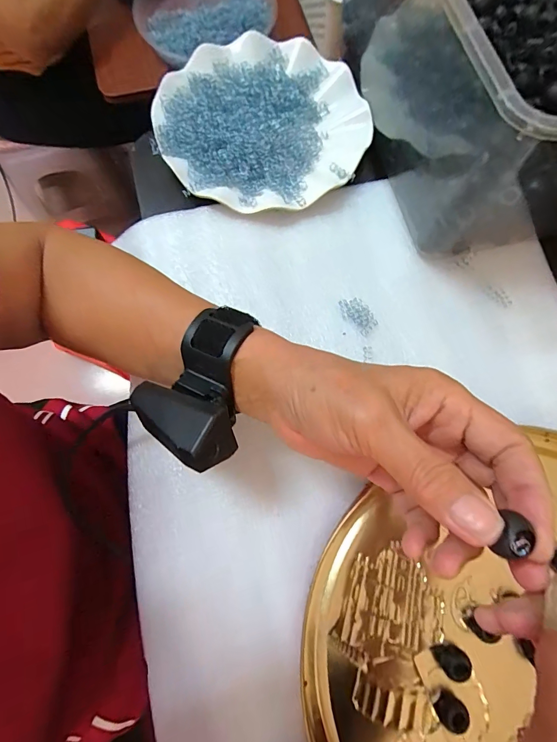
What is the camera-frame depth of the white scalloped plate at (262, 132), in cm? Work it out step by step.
Edge pixels: (152, 121), (373, 123)
True size across the view ≈ 19.6 cm
Size in the image = sqrt((373 - 152)^2 + (123 - 121)^2) = 221 px
Focal length ≈ 370 px
Depth = focal length * true size / size in the image = 370 * 19.6 / 221 = 32.8 cm
